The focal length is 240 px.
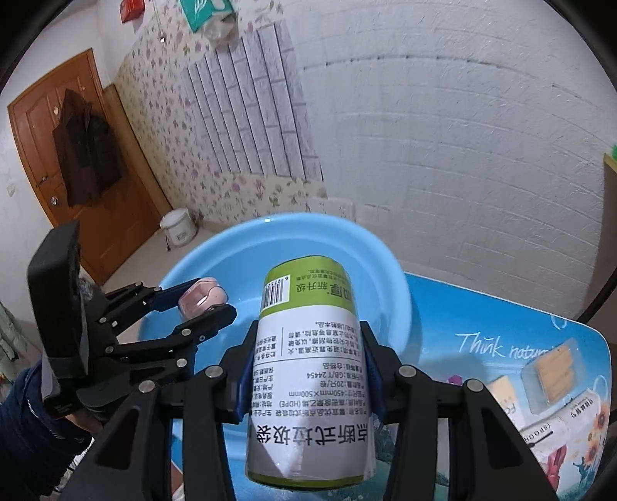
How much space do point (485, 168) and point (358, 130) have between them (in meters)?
0.374

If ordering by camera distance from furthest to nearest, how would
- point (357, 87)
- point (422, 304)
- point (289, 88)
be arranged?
point (289, 88), point (357, 87), point (422, 304)

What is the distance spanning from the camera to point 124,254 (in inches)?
64.22

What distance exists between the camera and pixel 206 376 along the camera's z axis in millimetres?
71

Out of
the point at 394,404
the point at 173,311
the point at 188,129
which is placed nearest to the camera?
the point at 394,404

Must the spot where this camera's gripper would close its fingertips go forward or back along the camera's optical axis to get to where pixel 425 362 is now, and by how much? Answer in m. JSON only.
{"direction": "forward", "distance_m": 0.080}

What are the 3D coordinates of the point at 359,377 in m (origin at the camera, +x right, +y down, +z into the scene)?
(0.018, 0.040, 0.074)

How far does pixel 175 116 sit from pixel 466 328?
1.461 m

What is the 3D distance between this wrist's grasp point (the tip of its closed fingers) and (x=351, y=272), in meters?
0.129

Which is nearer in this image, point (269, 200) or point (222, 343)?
point (222, 343)

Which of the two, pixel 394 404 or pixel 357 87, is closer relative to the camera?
pixel 394 404

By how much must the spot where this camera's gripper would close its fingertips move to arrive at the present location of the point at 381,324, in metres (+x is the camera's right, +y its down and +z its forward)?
(0.054, 0.009, 0.041)

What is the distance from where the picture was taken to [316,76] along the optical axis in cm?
51.9

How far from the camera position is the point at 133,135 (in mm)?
1314

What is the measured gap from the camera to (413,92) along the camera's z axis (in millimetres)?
426

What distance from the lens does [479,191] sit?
501mm

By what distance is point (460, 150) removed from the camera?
18.22 inches

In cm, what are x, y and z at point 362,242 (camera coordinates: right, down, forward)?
(5.2, -2.1, 22.5)

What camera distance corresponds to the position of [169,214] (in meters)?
1.514

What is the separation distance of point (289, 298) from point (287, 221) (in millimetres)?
205

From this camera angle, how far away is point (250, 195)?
3.603ft

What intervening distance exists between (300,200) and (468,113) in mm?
705

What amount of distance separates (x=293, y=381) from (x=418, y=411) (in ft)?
0.132

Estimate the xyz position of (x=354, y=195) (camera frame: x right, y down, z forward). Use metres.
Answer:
(0.154, -0.235, 0.777)

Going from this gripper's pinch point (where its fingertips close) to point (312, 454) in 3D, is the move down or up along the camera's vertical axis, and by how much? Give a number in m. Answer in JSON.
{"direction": "down", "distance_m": 0.019}

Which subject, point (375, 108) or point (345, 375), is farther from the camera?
point (375, 108)

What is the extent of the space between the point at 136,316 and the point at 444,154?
0.694 meters
